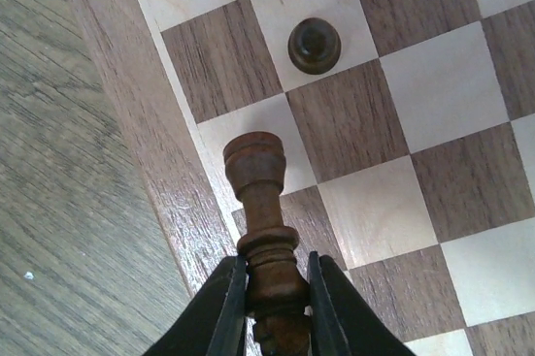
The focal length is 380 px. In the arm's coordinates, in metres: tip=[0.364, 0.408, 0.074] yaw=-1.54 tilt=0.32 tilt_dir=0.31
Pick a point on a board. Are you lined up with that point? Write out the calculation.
Board: pixel (434, 164)
Where the gripper would land: (276, 277)
Gap right in the image ≈ 0.046 m
Gap up in the image ≈ 0.025 m
Image right, in the arm's axes = (cos(yaw), sin(yaw)) = (cos(-1.54), sin(-1.54)) = (0.031, -1.000)
Image up, in the arm's axes = (-sin(yaw), cos(yaw)) = (1.000, 0.031)
Move = gap right × image right + gap up × image up = 0.046 × (0.031, -1.000) + 0.025 × (1.000, 0.031) = (0.026, -0.045) m
Goal = tip + move = (0.364, 0.408) + (0.026, -0.045) = (0.390, 0.363) m
Distance to move = √(0.026² + (-0.045)²) = 0.052 m
Lined up (within 0.02 m)? 0.052 ≥ 0.02, so no
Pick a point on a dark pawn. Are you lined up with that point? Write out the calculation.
Dark pawn: pixel (314, 46)
Where the gripper would land: (276, 277)
Gap right in the image ≈ 0.009 m
Gap up in the image ≈ 0.057 m
Image right, in the arm's axes = (cos(yaw), sin(yaw)) = (cos(-1.54), sin(-1.54)) = (0.031, -1.000)
Image up, in the arm's axes = (-sin(yaw), cos(yaw)) = (1.000, 0.031)
Move = gap right × image right + gap up × image up = 0.009 × (0.031, -1.000) + 0.057 × (1.000, 0.031) = (0.057, -0.007) m
Goal = tip + move = (0.364, 0.408) + (0.057, -0.007) = (0.421, 0.401) m
Distance to move = √(0.057² + (-0.007)²) = 0.057 m
Lined up (within 0.02 m)? 0.057 ≥ 0.02, so no
